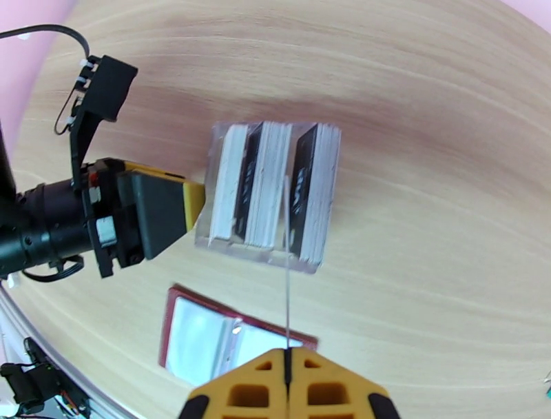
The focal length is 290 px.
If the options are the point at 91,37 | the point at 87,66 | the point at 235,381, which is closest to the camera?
the point at 235,381

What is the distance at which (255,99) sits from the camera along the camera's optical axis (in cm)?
26.5

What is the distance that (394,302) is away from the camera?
0.791ft

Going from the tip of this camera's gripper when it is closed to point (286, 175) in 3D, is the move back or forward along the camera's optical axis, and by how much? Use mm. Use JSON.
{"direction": "forward", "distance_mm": 103}

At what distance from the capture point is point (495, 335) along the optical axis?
220mm

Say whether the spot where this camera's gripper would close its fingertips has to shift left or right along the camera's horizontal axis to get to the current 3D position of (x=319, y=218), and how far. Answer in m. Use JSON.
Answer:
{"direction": "right", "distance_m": 0.019}

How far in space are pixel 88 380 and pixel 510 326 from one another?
57.5cm

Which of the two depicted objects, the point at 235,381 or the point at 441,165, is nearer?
the point at 235,381

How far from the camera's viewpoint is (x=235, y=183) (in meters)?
0.207

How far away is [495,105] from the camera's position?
0.222m

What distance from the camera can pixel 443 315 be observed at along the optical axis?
232 mm

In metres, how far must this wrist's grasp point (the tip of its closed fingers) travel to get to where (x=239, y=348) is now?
0.190

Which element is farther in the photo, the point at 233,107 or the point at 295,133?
the point at 233,107

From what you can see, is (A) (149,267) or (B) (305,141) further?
(A) (149,267)

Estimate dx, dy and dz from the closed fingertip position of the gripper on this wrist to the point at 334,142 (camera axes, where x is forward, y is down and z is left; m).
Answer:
(0.089, -0.096, -0.029)

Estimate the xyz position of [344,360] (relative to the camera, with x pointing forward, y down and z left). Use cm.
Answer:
(24.8, 13.6, -5.7)

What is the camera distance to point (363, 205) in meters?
0.247

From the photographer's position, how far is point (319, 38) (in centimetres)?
25.5

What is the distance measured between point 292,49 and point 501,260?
11.77 inches

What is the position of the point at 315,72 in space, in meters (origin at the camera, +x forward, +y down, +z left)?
(0.255, -0.141, -0.029)

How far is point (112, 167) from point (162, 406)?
11.62 inches

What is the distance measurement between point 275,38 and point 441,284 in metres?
0.296

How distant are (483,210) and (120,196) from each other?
30.2 centimetres

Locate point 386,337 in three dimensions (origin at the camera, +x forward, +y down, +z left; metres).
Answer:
(0.241, 0.112, -0.095)

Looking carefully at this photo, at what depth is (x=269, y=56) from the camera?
26.3cm

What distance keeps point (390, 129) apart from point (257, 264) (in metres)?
0.174

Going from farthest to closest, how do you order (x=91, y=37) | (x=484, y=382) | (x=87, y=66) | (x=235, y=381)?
(x=91, y=37)
(x=484, y=382)
(x=87, y=66)
(x=235, y=381)
